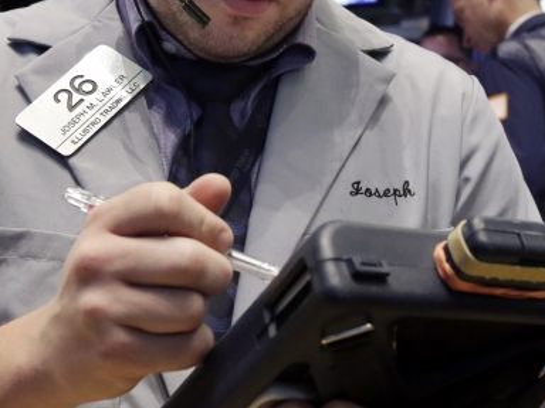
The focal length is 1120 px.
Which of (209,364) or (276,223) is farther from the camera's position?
(276,223)

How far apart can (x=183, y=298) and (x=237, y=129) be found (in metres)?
0.42

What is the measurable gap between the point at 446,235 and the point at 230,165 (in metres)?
0.43

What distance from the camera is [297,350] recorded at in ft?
2.24

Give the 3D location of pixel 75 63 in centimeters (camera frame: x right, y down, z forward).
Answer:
(-19, -14, 109)

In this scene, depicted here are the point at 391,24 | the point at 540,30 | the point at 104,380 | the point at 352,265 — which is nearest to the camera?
the point at 352,265

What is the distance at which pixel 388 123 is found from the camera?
111 cm

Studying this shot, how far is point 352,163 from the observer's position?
3.52 ft

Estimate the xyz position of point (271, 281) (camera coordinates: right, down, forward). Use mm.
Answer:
(0, 49, 719)

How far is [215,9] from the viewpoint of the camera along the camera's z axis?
1.08 metres

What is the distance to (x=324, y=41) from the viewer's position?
115 cm

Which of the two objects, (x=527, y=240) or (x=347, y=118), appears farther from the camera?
(x=347, y=118)

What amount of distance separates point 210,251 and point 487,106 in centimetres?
56

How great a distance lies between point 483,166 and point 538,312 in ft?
1.47

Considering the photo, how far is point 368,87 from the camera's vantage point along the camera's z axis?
1.12 metres

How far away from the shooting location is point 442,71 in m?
1.18

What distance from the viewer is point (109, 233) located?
73cm

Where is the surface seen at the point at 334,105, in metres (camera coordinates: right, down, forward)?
(0.06, -0.10, 1.10)

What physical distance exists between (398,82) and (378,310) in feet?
1.74

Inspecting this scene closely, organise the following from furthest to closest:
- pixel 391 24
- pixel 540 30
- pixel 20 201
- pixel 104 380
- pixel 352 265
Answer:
pixel 391 24 > pixel 540 30 > pixel 20 201 > pixel 104 380 > pixel 352 265

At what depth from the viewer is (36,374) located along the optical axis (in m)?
0.79

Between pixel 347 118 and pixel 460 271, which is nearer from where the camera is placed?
pixel 460 271

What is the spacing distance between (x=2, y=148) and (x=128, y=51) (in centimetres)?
17
